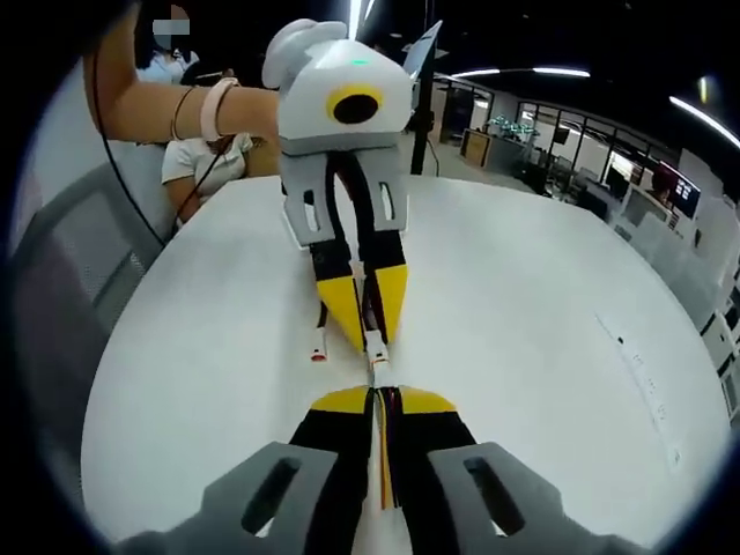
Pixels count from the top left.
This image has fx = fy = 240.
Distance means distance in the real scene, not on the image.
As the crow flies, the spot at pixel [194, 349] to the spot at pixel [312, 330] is 10.5cm.
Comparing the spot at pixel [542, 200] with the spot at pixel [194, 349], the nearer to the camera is the spot at pixel [194, 349].
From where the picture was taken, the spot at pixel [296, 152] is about 13.0cm away.
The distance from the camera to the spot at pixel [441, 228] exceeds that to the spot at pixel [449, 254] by 5.2cm.
